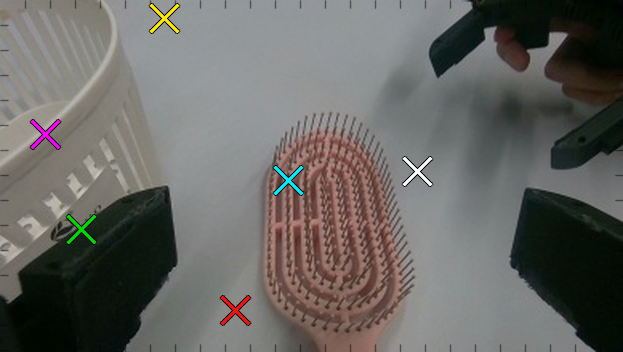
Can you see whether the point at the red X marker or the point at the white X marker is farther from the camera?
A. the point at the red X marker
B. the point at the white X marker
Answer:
B
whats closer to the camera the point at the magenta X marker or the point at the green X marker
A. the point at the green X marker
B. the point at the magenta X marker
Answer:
A
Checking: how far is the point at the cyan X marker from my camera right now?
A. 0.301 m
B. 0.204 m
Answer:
B
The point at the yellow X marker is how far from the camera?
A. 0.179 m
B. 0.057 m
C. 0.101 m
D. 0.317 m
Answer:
D
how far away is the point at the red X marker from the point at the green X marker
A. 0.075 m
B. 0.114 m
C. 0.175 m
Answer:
B
